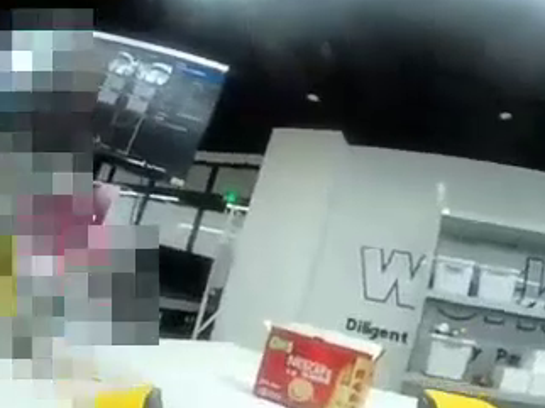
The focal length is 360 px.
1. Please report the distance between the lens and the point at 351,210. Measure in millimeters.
Roughly 3120 mm from the viewpoint.
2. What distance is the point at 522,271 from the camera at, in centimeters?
The depth is 232.9 cm.
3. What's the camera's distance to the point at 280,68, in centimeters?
Approximately 271.2 cm.
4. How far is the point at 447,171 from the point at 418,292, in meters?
Just about 1.099 m.
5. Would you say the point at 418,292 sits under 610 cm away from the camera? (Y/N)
Y
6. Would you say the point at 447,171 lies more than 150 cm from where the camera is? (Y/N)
Y
